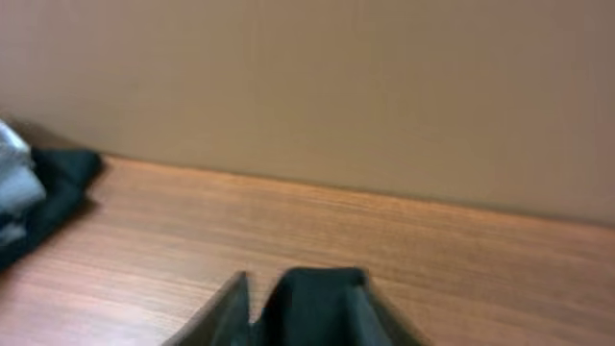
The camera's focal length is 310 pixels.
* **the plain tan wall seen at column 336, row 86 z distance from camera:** 25.2 cm
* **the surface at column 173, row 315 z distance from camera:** 25.0 cm
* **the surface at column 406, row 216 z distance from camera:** 30.6 cm
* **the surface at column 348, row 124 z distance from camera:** 27.6 cm
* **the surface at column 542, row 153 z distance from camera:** 24.6 cm
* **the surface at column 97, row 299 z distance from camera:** 26.5 cm
